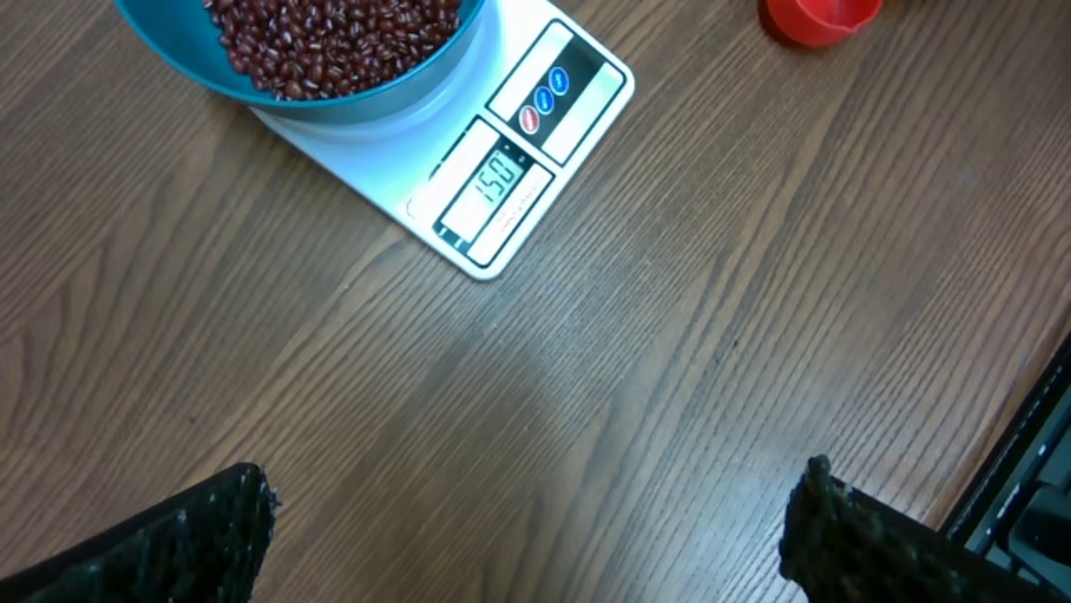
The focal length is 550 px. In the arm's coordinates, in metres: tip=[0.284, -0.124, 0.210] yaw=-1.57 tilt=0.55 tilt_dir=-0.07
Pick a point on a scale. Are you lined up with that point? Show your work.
Scale: at (462, 164)
Spot straight below the gripper: (518, 396)
Error right in the picture ≈ -0.033 m
Error up in the picture ≈ 0.128 m
Picture right, in the arm's axes = (cos(yaw), sin(yaw)) = (cos(-1.57), sin(-1.57)) = (0.001, -1.000)
Picture up, in the arm's axes = (-sin(yaw), cos(yaw)) = (1.000, 0.001)
Move = error right * picture right + error up * picture up = -0.033 * (0.001, -1.000) + 0.128 * (1.000, 0.001) = (0.128, 0.033) m
Goal = tip + move = (0.284, -0.124) + (0.128, 0.033) = (0.412, -0.091) m
Distance to move = sqrt(0.128^2 + 0.033^2) = 0.132 m
Lined up (within 0.02 m)? 0.132 >= 0.02, so no
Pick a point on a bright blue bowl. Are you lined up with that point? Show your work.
Bright blue bowl: at (176, 30)
Spot straight below the gripper: (518, 396)
Error right in the picture ≈ -0.155 m
Error up in the picture ≈ 0.165 m
Picture right, in the arm's axes = (cos(yaw), sin(yaw)) = (cos(-1.57), sin(-1.57)) = (0.001, -1.000)
Picture up, in the arm's axes = (-sin(yaw), cos(yaw)) = (1.000, 0.001)
Move = error right * picture right + error up * picture up = -0.155 * (0.001, -1.000) + 0.165 * (1.000, 0.001) = (0.165, 0.155) m
Goal = tip + move = (0.284, -0.124) + (0.165, 0.155) = (0.449, 0.031) m
Distance to move = sqrt(0.165^2 + 0.155^2) = 0.226 m
Lined up (within 0.02 m)? 0.226 >= 0.02, so no
